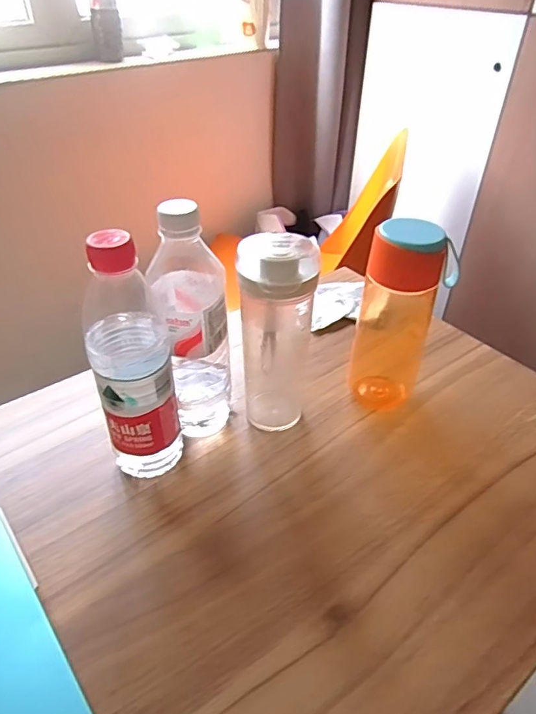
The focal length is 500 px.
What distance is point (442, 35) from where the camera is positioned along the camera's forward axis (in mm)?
1265

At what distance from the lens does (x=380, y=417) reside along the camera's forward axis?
0.527 meters

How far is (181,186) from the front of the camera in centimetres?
156.7

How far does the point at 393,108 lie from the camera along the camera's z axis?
1.441 metres

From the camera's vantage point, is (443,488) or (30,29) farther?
(30,29)

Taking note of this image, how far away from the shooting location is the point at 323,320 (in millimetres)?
654

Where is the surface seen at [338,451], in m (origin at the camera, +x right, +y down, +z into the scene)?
(0.068, 0.092, 0.489)

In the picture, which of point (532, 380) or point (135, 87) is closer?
point (532, 380)

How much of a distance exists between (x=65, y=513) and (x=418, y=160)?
4.467ft

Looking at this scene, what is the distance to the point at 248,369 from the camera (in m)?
0.486

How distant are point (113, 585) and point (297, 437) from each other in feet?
0.702

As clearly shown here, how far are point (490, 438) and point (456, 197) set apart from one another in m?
1.043

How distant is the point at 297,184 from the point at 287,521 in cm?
148.1

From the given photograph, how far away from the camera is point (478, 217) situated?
4.268 ft

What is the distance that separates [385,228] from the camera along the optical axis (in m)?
0.436

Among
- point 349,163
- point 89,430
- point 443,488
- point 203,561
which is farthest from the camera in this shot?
point 349,163

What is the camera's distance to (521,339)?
1.291m

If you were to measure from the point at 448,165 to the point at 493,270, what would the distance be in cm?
32.3

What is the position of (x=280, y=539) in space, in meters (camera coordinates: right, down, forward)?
(0.010, 0.151, 0.416)

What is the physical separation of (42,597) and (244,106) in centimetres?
150.0

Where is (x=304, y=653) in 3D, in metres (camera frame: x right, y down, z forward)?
(0.025, 0.205, 0.348)

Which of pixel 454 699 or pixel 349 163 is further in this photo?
pixel 349 163

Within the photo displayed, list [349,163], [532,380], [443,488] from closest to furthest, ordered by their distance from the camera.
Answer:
[443,488]
[532,380]
[349,163]
